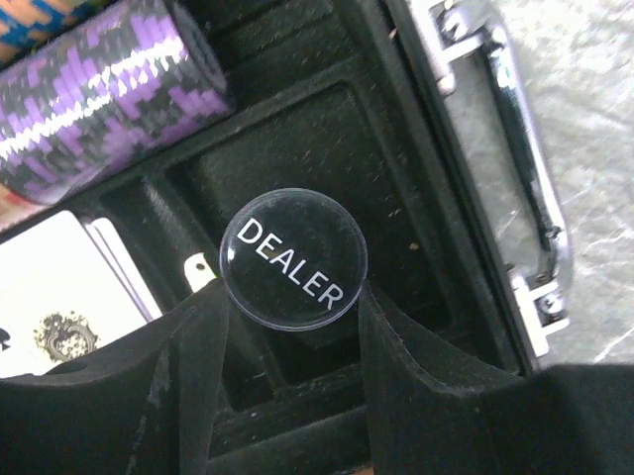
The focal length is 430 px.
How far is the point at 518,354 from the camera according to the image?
0.472ft

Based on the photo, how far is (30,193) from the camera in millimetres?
125

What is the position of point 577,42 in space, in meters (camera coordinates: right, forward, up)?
(0.089, 0.148, 0.067)

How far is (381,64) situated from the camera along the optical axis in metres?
0.11

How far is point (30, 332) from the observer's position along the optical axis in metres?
0.16

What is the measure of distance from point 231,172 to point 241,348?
0.07 meters

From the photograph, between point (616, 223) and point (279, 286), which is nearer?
point (279, 286)

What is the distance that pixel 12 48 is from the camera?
12.1cm

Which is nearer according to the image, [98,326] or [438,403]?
[438,403]

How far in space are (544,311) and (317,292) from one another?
0.08 meters

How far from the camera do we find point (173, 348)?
8.6 centimetres

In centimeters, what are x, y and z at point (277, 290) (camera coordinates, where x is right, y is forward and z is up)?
(-1.3, 14.5, -1.8)

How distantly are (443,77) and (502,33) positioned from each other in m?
0.04

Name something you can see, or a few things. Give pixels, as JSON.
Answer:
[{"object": "clear round dealer button", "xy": [293, 258]}]

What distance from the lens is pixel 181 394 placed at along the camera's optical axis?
0.296 feet

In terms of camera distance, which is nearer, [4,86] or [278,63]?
[4,86]

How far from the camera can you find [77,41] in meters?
0.11

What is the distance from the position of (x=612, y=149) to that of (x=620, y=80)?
0.080ft
